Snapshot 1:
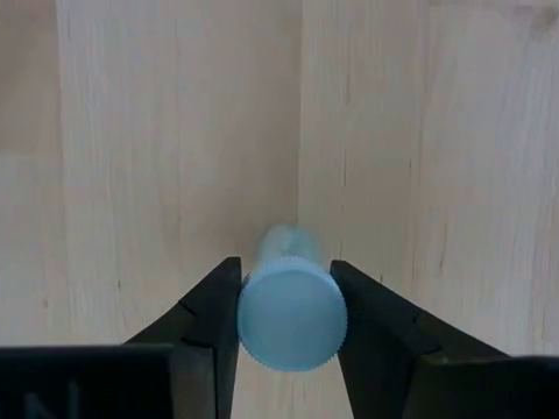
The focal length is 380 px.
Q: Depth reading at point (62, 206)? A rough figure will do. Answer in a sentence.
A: The camera sees point (62, 206) at a depth of 14 centimetres.
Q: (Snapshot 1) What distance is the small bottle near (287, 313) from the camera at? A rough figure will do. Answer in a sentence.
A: In camera coordinates, the small bottle near (287, 313) has a depth of 9 centimetres.
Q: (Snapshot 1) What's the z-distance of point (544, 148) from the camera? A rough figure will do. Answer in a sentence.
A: Seen from the camera, point (544, 148) lies at a depth of 15 centimetres.
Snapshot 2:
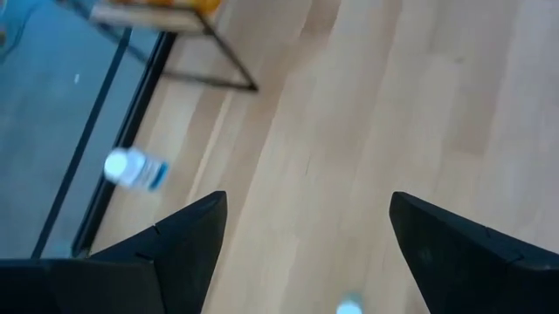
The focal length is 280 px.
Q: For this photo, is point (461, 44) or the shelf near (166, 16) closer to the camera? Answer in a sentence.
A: Measured from the camera, the closer of point (461, 44) and the shelf near (166, 16) is the shelf near (166, 16).
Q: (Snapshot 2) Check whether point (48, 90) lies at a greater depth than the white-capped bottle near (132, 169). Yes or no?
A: yes
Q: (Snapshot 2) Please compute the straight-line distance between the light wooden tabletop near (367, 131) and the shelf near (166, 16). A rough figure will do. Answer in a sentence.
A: The direct distance between the light wooden tabletop near (367, 131) and the shelf near (166, 16) works out to 29 centimetres.
